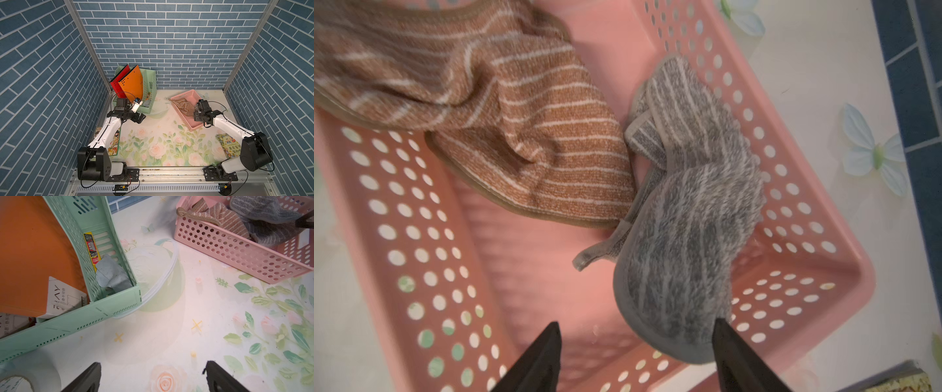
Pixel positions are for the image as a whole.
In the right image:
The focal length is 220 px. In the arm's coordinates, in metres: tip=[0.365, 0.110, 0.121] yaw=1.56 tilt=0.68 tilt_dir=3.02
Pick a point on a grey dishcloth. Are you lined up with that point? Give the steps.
Grey dishcloth: pixel (687, 217)
Spot straight below the gripper: (628, 318)
Offset right in the picture ≈ 0.040 m
Offset up in the picture ≈ 0.051 m
Picture right, in the arm's axes = (cos(yaw), sin(yaw)) = (cos(1.56), sin(1.56)) = (0.011, 1.000)
Picture up, in the arm's axes = (-sin(yaw), cos(yaw)) = (-1.000, 0.011)
Move = offset right · picture right + offset up · picture up = 0.040 · (0.011, 1.000) + 0.051 · (-1.000, 0.011) = (-0.051, 0.041) m
Target = tip + move = (0.365, 0.110) + (-0.051, 0.041) = (0.314, 0.151) m
Length of the move = √((-0.051)² + 0.041²) = 0.065 m
Lined up (within 0.02 m)? 0.065 ≥ 0.02, so no
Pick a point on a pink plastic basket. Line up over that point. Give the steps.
Pink plastic basket: pixel (416, 237)
Spot straight below the gripper: (628, 318)
Offset right in the picture ≈ -0.134 m
Offset up in the picture ≈ 0.039 m
Picture right, in the arm's axes = (cos(yaw), sin(yaw)) = (cos(1.56), sin(1.56)) = (0.011, 1.000)
Picture up, in the arm's axes = (-sin(yaw), cos(yaw)) = (-1.000, 0.011)
Move = offset right · picture right + offset up · picture up = -0.134 · (0.011, 1.000) + 0.039 · (-1.000, 0.011) = (-0.040, -0.134) m
Target = tip + move = (0.365, 0.110) + (-0.040, -0.134) = (0.325, -0.024) m
Length of the move = √((-0.040)² + (-0.134)²) = 0.140 m
Lined up before the move (within 0.02 m)? 0.140 ≥ 0.02, so no
